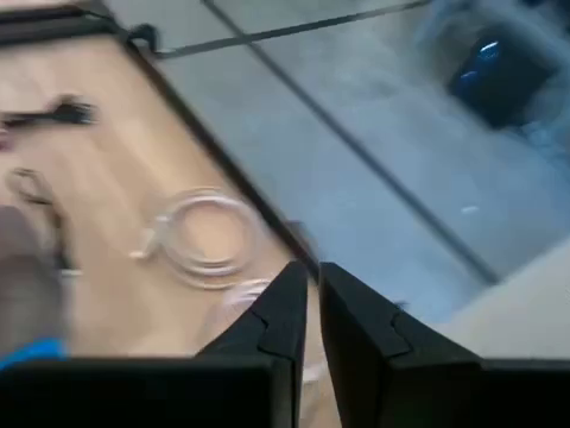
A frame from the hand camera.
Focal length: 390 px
(1) please estimate depth for the surface at x=8, y=256
A rough figure will do.
Solution: 0.43 m
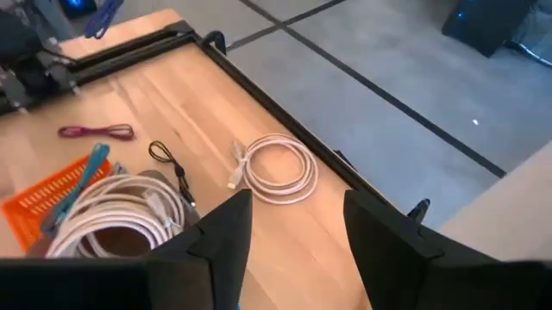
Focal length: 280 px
(2) please estimate depth for the surface at x=184, y=45
A rough figure will do.
Solution: 0.76 m
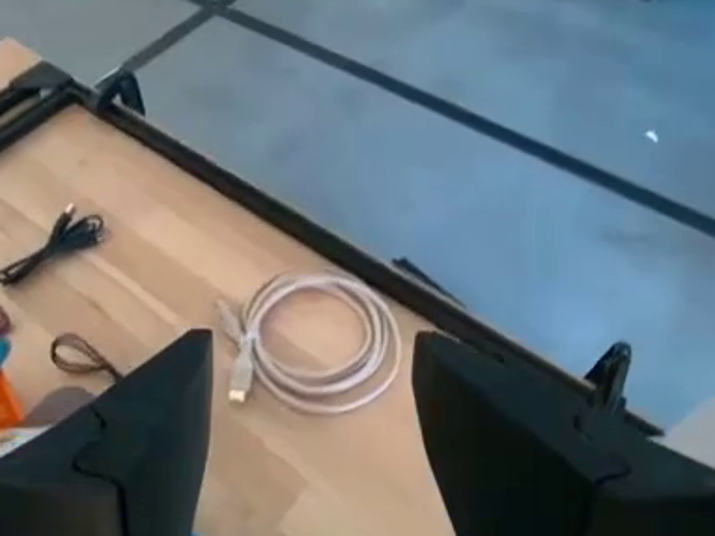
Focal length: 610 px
(3) please estimate depth for the surface at x=665, y=103
A rough figure will do.
Solution: 2.20 m
